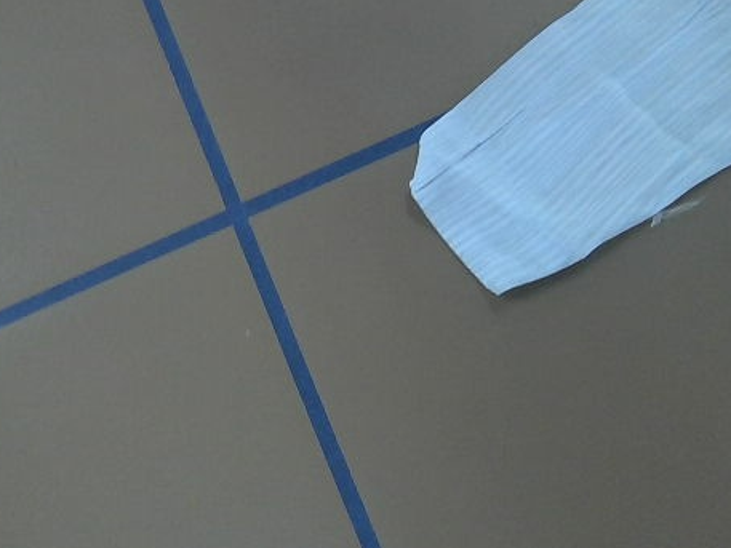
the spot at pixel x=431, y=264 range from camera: 43.0 cm
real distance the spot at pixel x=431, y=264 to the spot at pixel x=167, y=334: 16.0 cm
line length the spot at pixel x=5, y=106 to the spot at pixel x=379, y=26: 23.9 cm
